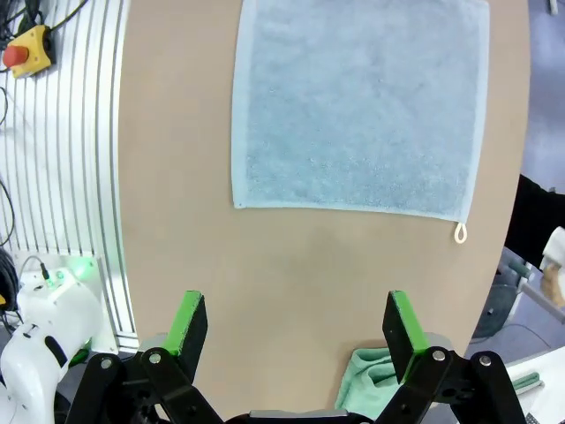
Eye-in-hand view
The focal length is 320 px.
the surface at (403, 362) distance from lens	10.2cm
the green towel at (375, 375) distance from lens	46.7cm
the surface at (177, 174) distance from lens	37.9cm
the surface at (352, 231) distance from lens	42.1cm
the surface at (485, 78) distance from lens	36.7cm
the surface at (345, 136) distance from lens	38.1cm
